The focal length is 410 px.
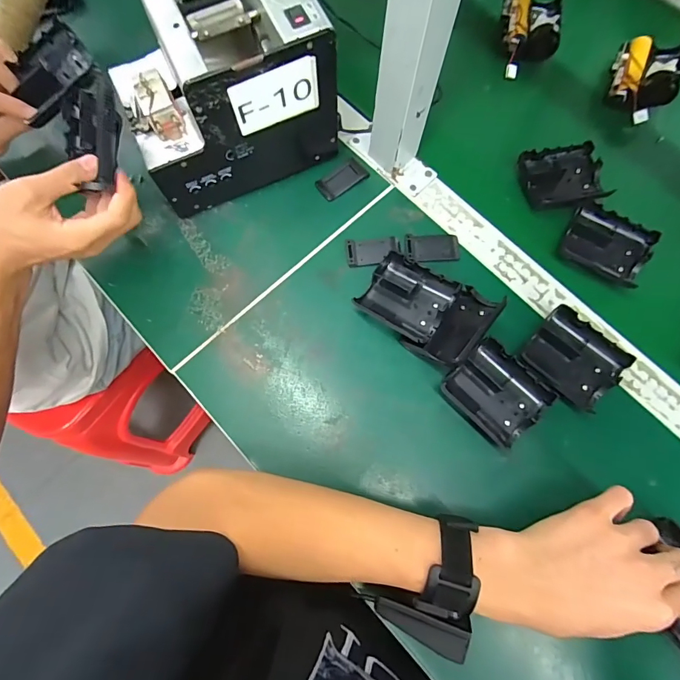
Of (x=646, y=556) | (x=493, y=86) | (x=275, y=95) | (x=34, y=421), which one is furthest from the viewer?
(x=34, y=421)

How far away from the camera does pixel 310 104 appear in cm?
36.3

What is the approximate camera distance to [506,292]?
1.353ft

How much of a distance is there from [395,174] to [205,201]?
7.97 inches

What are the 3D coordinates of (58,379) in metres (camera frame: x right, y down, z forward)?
(-0.365, 0.051, 0.531)

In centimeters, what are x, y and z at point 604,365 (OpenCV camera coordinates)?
(24.3, 2.3, 38.5)

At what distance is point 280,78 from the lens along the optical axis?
0.327m

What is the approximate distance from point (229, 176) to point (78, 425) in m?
0.509

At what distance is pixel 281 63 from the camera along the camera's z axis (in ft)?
1.039

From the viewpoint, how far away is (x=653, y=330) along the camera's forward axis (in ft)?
1.633

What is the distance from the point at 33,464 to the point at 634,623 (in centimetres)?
124.6

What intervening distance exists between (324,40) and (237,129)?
9.7cm

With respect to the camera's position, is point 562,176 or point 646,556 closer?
point 646,556

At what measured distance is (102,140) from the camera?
31.3cm

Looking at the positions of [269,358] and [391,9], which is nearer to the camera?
[391,9]

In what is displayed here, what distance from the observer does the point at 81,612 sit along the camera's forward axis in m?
0.190

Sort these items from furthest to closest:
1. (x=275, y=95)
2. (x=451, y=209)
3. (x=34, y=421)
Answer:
(x=34, y=421), (x=451, y=209), (x=275, y=95)

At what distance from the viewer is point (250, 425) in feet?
1.245

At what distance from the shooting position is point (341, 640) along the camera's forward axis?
27.1cm

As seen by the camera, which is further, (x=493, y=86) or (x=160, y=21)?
(x=493, y=86)

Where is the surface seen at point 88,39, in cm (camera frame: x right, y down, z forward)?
(-31.5, -37.8, 50.9)

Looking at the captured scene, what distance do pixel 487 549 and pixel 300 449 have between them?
0.170m

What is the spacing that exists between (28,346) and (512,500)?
557mm
